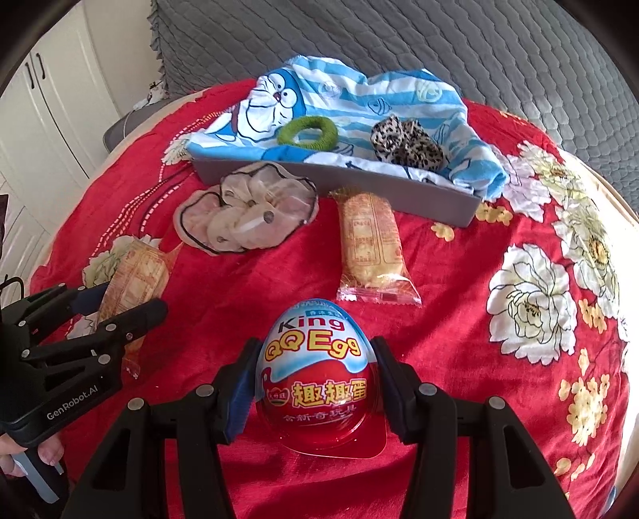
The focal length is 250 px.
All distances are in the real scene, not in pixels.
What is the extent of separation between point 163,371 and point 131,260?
8.5cm

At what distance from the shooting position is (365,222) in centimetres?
16.7

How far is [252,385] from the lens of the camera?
0.089 m

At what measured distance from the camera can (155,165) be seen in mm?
285

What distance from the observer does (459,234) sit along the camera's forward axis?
0.187m

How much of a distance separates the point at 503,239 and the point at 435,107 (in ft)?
0.722

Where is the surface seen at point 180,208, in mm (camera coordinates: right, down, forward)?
(-109, -56, 167)

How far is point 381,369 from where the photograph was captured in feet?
0.290

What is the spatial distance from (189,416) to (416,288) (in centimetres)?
15.5

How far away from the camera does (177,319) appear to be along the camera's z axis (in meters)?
0.172

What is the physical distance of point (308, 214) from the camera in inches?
7.10

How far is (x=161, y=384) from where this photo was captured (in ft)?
0.465

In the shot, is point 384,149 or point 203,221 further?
point 384,149

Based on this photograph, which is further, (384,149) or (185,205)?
(384,149)

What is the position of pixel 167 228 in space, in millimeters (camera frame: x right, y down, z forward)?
(-167, -56, 231)

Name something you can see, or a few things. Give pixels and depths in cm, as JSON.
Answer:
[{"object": "toy egg", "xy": [318, 375], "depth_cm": 7.6}]

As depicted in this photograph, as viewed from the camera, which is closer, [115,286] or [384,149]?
[115,286]

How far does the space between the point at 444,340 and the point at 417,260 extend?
6.4 cm
